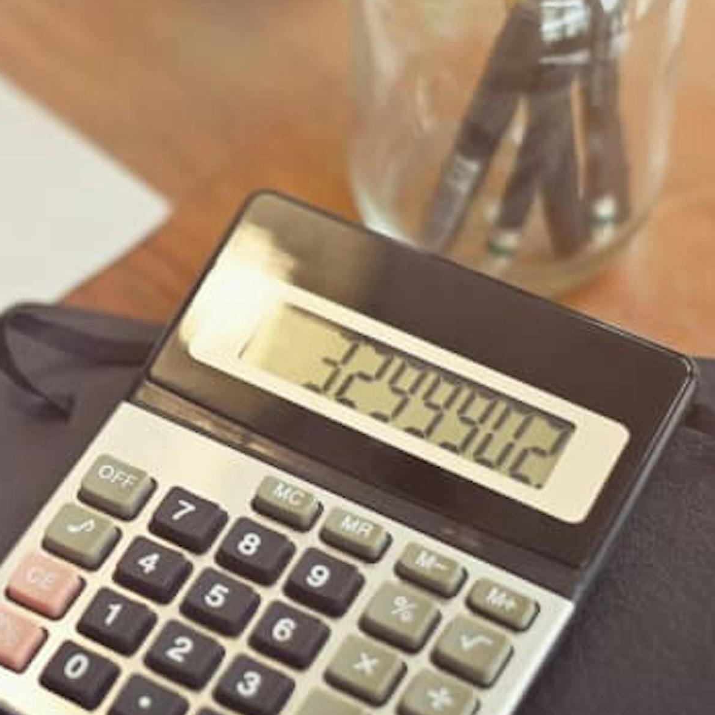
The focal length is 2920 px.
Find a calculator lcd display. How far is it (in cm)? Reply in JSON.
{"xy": [411, 395], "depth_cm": 66.0}
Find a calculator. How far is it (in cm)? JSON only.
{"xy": [324, 538], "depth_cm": 63.9}
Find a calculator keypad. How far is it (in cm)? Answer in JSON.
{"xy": [260, 647], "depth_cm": 62.5}
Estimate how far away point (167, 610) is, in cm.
63.4
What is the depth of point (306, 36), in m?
0.798
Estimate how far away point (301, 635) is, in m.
0.624
